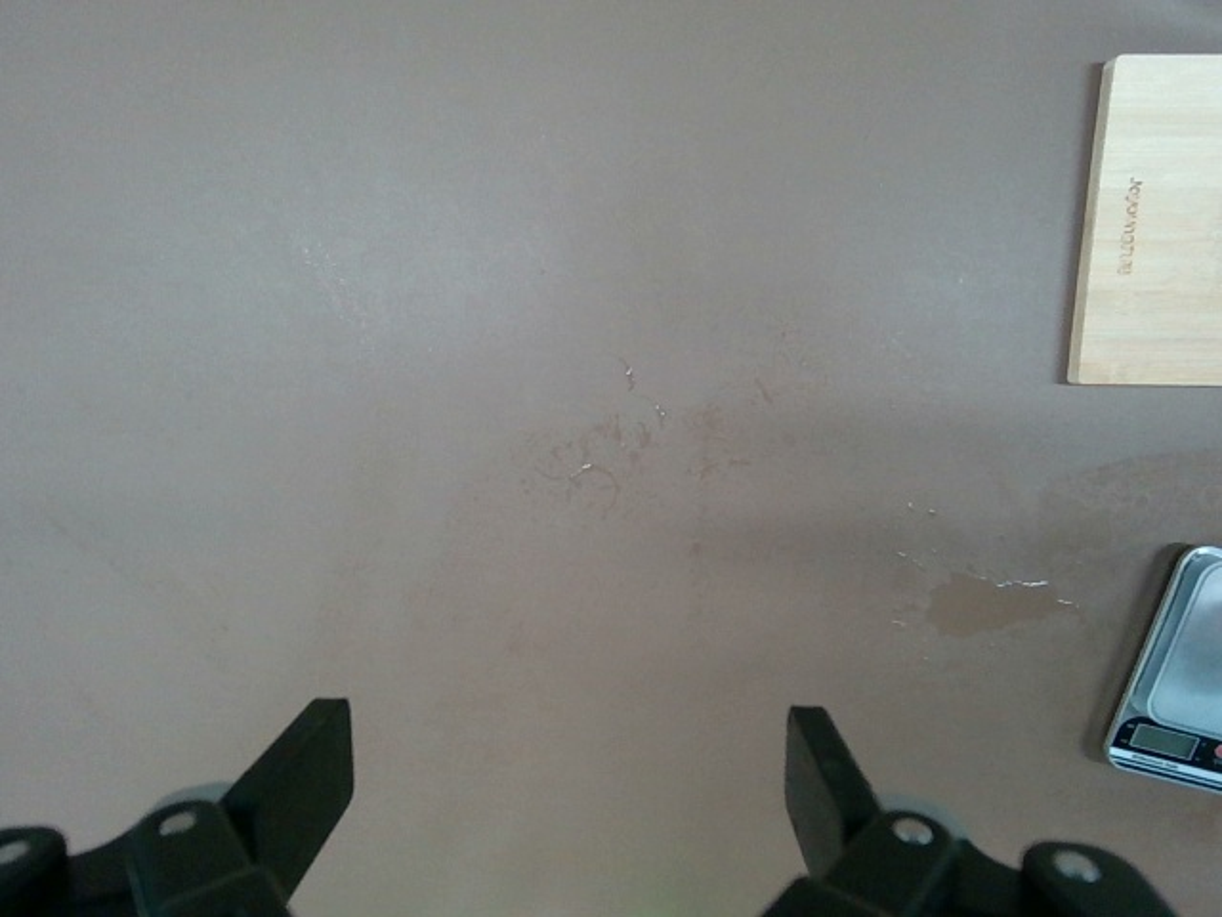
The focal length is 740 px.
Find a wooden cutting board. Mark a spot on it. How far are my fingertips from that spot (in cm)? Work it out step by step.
Where the fingertips would meet: at (570, 746), depth ≈ 16.4 cm
Wooden cutting board: at (1148, 310), depth ≈ 57.2 cm
Forward = object depth - fingertip depth = 57.2 - 16.4 = 40.8 cm
Right of the fingertips ≈ 42.5 cm
Down from the fingertips ≈ -18.4 cm
Distance = sqrt(forward^2 + right^2 + down^2) = sqrt(40.8^2 + 42.5^2 + (-18.4)^2) = 61.7 cm
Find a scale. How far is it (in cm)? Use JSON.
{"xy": [1165, 734], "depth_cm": 61.1}
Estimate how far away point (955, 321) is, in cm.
58.4
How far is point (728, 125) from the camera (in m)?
0.561
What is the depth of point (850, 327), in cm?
58.6
